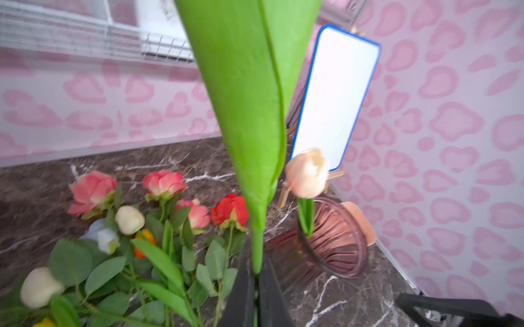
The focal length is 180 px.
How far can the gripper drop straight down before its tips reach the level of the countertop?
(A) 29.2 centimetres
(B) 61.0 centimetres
(A) 29.2 centimetres
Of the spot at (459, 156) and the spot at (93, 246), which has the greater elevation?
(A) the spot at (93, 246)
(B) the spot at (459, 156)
(B) the spot at (459, 156)
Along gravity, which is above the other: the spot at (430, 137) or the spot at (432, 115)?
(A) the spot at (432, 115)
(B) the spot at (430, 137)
(A) the spot at (432, 115)
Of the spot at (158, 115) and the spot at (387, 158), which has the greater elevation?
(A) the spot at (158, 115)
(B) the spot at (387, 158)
(B) the spot at (387, 158)
